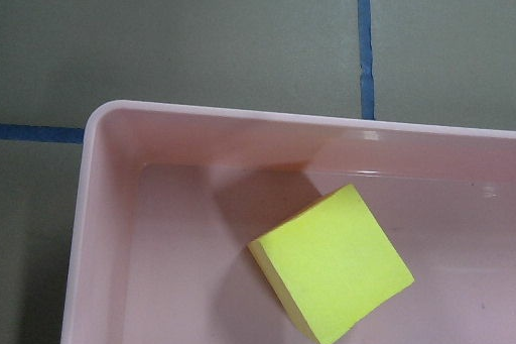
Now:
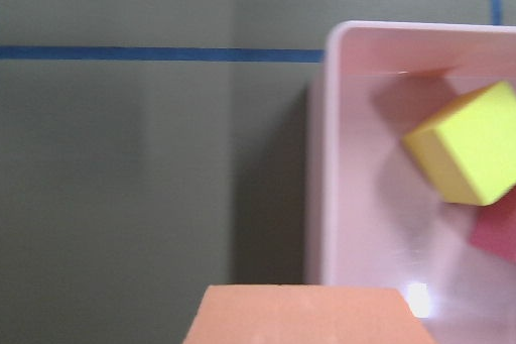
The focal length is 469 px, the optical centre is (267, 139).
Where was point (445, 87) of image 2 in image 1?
[307, 184]
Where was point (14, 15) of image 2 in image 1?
out of view
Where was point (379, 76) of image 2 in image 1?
[223, 168]
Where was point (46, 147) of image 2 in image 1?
out of view
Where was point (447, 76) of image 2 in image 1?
[306, 170]
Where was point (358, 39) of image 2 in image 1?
[148, 126]
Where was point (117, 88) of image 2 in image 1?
out of view
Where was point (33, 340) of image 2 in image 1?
out of view
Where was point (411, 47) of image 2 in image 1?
[228, 139]
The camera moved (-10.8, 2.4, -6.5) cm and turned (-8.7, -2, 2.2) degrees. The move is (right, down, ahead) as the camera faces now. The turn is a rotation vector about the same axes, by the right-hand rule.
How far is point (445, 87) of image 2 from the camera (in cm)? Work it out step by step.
Same point in image 1: (307, 184)
Lens distortion: small
Without the rotation = (307, 184) rotated by (8.7, 2, -2.2) degrees = (324, 111)
Shift in x = 324 − 445 = -121 px
Pixels from centre = 324 − 267 = 57 px
Depth = (focal length × move right − pixels from centre × move ahead) / shift = (469 × (-10.8) − 57 × (-6.5)) / (-121) = (-5065.2 − (-370.5)) / (-121) = -4694.7 / (-121) = 38.8 cm
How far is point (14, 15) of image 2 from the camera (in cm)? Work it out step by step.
Same point in image 1: out of view, so can't triangulate
Depth ≈ 35.2 cm
